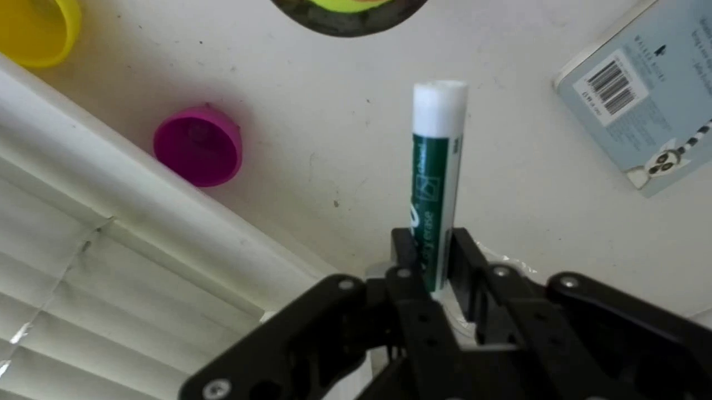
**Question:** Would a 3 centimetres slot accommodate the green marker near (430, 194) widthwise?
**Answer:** yes

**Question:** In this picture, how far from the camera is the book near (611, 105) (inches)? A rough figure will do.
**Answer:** approximately 12 inches

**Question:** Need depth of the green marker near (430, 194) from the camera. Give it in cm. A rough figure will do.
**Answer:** approximately 15 centimetres

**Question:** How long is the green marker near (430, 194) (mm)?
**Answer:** approximately 81 millimetres

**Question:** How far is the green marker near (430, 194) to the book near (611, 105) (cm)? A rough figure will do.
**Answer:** approximately 24 centimetres

